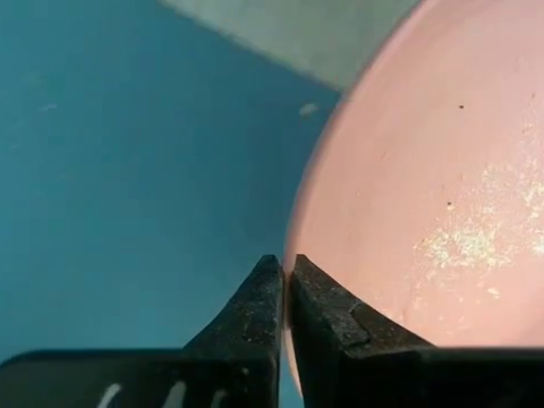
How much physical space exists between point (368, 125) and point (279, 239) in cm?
11.7

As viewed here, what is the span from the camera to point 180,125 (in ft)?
0.556

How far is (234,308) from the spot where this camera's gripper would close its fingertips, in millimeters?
41

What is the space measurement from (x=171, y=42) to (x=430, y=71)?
0.109 meters

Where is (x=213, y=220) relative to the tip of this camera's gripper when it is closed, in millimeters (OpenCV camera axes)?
(-34, -11, 80)

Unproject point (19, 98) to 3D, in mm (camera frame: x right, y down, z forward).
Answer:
(-101, -42, 140)

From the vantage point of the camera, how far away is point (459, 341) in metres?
0.144

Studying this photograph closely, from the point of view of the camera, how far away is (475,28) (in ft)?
0.327

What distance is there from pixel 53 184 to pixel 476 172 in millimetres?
163

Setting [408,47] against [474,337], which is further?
[474,337]

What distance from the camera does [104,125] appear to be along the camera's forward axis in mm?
156

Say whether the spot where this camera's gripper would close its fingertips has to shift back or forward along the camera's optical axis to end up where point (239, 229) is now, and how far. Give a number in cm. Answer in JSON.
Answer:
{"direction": "forward", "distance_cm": 8.7}

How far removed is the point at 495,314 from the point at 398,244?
0.054m

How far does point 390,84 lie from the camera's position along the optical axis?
9.8 cm

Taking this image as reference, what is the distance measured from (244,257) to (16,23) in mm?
146

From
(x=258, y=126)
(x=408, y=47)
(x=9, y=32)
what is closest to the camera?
(x=408, y=47)

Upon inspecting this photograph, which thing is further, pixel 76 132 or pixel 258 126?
pixel 258 126

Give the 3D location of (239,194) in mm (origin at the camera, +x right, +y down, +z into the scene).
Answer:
(-17, -5, 191)

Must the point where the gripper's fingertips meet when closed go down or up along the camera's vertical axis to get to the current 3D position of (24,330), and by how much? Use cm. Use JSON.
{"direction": "down", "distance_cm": 4.1}

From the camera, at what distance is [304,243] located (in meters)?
0.106

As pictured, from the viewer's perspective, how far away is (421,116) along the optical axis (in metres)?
0.105

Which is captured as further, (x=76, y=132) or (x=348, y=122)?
(x=76, y=132)

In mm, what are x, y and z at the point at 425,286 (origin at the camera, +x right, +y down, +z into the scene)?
(51, 27, 124)

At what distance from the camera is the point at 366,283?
4.68 inches

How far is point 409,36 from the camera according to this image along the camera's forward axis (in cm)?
9.3

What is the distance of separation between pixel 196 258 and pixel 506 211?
0.138 meters

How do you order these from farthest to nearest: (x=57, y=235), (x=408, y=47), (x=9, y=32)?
(x=57, y=235)
(x=9, y=32)
(x=408, y=47)
